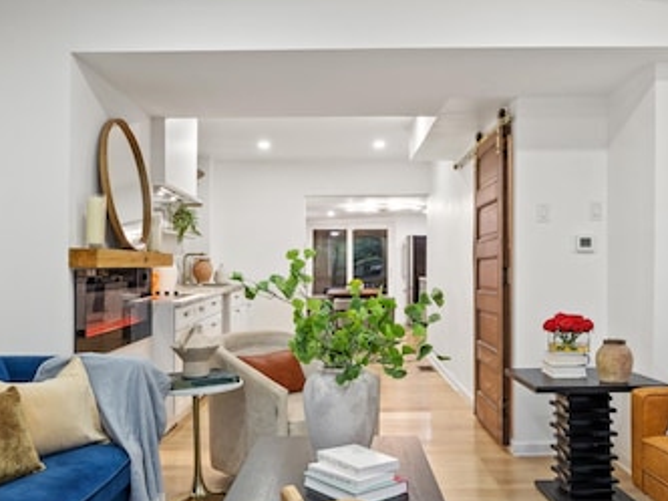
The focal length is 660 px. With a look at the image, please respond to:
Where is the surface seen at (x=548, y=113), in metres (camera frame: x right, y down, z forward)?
(1.35, -0.86, 4.20)

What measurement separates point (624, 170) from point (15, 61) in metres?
3.40

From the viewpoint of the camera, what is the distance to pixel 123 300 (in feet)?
13.1

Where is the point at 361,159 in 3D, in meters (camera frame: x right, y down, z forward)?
(0.34, -1.12, 8.31)

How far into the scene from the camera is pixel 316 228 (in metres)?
12.0

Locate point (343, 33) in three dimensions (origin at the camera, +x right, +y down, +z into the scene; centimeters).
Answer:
(5, -107, 333)

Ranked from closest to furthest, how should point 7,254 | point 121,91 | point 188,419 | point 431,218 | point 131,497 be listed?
1. point 131,497
2. point 7,254
3. point 121,91
4. point 188,419
5. point 431,218

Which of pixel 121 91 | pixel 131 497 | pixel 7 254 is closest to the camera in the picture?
pixel 131 497

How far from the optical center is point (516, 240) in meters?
4.19

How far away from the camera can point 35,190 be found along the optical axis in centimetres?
334

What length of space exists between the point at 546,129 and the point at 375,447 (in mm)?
2628

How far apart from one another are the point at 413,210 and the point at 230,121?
5.51 m

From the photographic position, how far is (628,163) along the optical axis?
3.89m

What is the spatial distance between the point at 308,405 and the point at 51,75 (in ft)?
7.47

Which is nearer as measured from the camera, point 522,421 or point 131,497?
point 131,497

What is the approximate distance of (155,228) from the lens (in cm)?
457

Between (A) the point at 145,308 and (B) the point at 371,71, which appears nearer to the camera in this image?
(B) the point at 371,71

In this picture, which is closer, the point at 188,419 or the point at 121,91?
the point at 121,91

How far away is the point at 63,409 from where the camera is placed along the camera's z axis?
257 cm

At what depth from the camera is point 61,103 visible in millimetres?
3368

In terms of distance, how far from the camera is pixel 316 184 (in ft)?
27.2

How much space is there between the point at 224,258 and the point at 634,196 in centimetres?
541

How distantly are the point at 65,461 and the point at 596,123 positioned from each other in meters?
3.56
